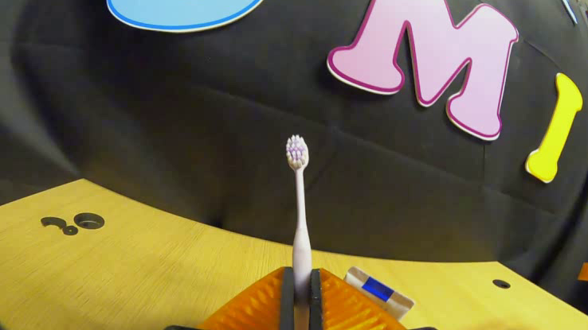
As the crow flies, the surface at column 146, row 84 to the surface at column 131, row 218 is 9.3 inches.
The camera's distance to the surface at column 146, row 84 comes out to 11.9 inches.
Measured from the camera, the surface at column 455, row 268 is 17.7 inches away.
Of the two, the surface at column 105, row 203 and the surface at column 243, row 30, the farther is the surface at column 105, row 203.
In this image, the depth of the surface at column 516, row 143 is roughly 14.0 inches.
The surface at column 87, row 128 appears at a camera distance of 12.4 inches.
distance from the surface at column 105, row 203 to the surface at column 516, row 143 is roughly 30.2 inches
